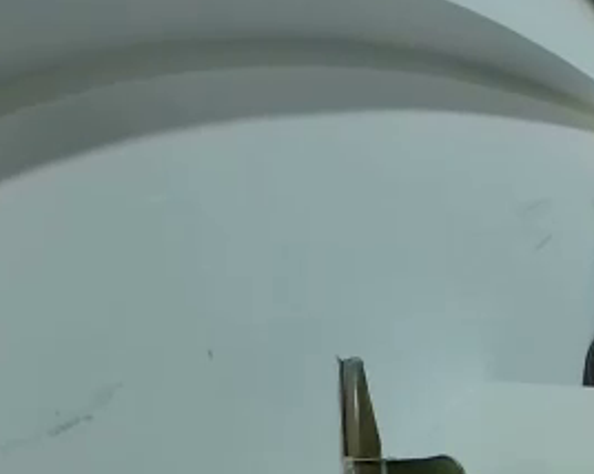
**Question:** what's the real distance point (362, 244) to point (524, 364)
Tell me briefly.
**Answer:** About 51.6 cm apart.

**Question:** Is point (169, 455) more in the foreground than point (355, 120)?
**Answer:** yes

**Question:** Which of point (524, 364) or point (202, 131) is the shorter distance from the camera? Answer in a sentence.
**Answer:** That would be point (202, 131).

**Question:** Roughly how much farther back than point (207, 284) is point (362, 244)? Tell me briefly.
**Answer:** Just about 11.8 cm.

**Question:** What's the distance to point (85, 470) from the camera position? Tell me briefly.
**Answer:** Roughly 28.2 cm.

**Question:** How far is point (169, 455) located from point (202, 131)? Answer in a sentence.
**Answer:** I get 42.1 cm.

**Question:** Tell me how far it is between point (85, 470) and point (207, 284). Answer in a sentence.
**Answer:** I get 26.1 cm.

